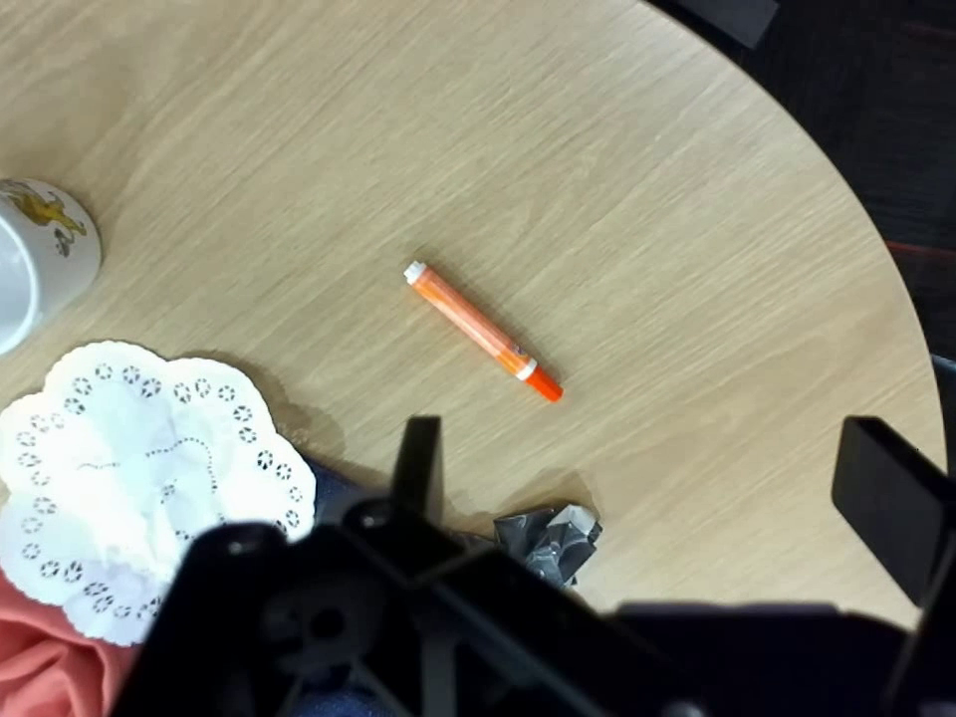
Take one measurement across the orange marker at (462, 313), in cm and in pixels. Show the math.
Actual size ≈ 13.2 cm
Edge pixels: (409, 267), (559, 398)
Apparent size = √((559 - 409)² + (398 - 267)²) = 199 px
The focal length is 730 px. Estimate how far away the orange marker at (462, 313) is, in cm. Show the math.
Distance = focal length · actual size / apparent size = 730 · 13.2 / 199 = 48.4 cm
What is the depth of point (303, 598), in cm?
11.0
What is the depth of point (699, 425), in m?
0.515
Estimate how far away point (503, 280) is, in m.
0.472
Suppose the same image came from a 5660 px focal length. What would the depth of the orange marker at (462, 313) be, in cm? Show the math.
Distance = focal length · actual size / apparent size = 5660 · 13.2 / 199 = 375.4 cm
